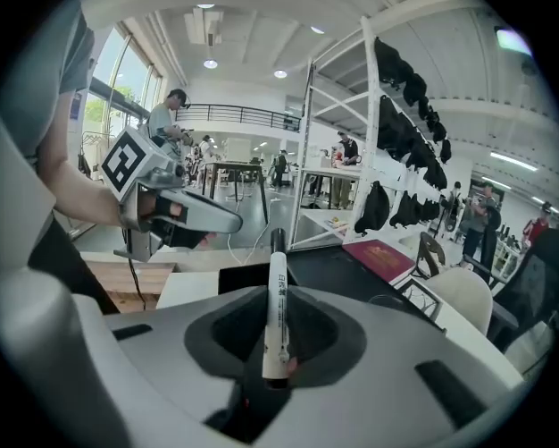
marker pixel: (276, 308)
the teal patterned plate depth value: not in view
